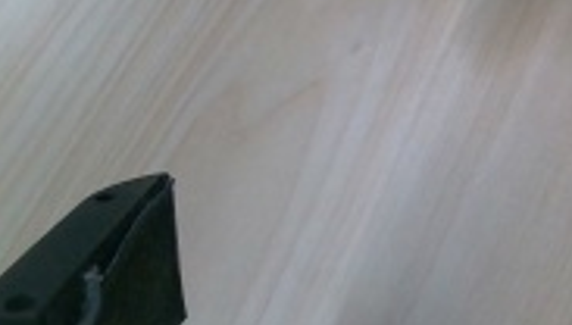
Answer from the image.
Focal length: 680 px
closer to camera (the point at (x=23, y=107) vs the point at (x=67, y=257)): the point at (x=67, y=257)
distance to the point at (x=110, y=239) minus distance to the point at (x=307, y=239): -3.5 inches
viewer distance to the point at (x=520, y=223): 6.2 inches
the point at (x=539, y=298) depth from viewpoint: 6.0 inches
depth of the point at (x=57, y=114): 7.9 inches
